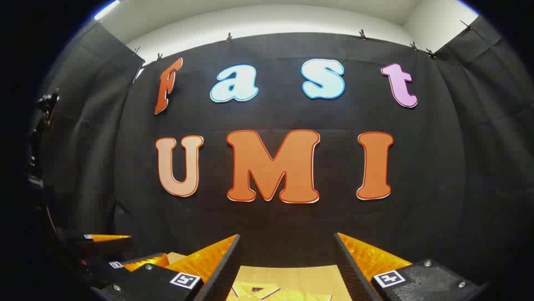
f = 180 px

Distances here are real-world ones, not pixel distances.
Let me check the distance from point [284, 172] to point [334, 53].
62.5cm
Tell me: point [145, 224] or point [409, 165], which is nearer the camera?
Point [409, 165]
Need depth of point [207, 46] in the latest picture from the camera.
70.6cm
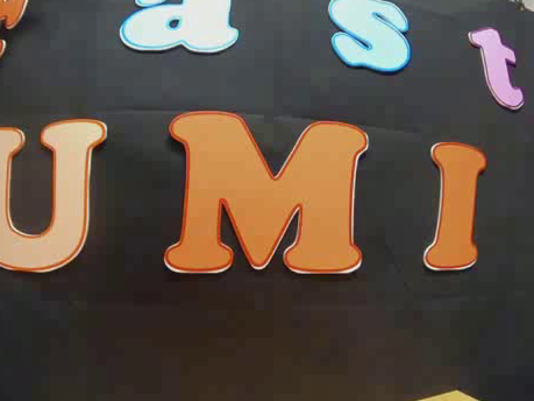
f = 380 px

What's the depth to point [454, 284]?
76.2cm
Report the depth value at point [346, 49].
73.5cm
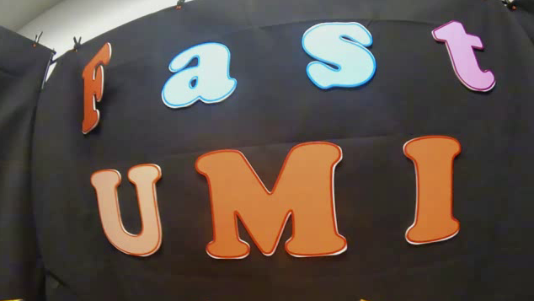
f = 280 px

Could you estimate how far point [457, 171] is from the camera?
54.6cm
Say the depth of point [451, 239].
53.1cm
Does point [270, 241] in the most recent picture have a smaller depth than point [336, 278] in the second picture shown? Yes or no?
Yes
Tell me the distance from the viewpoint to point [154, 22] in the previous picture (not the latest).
67.1cm
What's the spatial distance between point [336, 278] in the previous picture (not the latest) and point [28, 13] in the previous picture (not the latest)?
96.3cm
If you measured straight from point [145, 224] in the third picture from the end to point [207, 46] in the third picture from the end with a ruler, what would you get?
102.1cm
